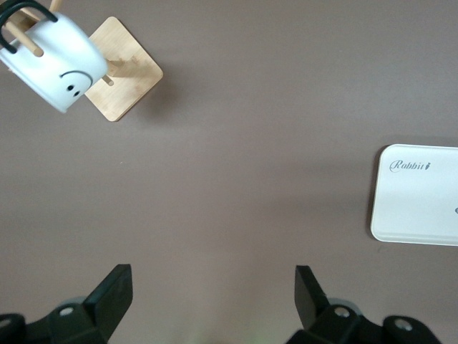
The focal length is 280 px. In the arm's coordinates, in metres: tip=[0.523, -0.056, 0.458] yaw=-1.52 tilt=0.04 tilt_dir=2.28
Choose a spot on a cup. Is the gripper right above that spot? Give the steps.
Cup: pixel (56, 64)
Going straight down, the gripper lands at: (233, 179)
Offset right in the picture ≈ -0.195 m
Offset up in the picture ≈ 0.176 m
Picture right, in the arm's axes = (cos(yaw), sin(yaw)) = (cos(-1.52), sin(-1.52)) = (0.051, -0.999)
Picture up, in the arm's axes = (-sin(yaw), cos(yaw)) = (0.999, 0.051)
Move = offset right · picture right + offset up · picture up = -0.195 · (0.051, -0.999) + 0.176 · (0.999, 0.051) = (0.166, 0.204) m
Target = tip + move = (0.523, -0.056) + (0.166, 0.204) = (0.689, 0.148) m
Distance to move = √(0.166² + 0.204²) = 0.263 m
Lined up (within 0.02 m)? 0.263 ≥ 0.02, so no
